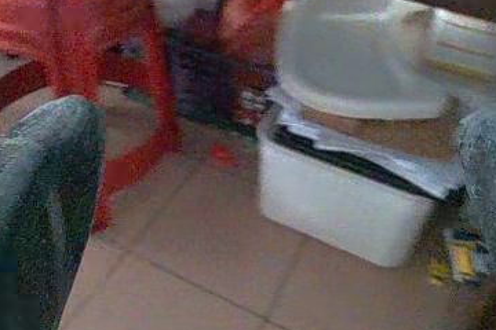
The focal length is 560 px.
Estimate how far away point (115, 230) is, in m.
1.029
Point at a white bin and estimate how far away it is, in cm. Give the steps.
Position in the image: (371, 219)
Endpoints: (260, 154), (414, 244)
Span in the image = sqrt((414 - 260)^2 + (244 - 154)^2) = 178 px
True span: about 30.0 cm
Depth = focal length * true span / span in the image = 560 * 30.0 / 178 = 94.4 cm
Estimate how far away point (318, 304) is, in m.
0.930
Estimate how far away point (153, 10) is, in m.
0.969
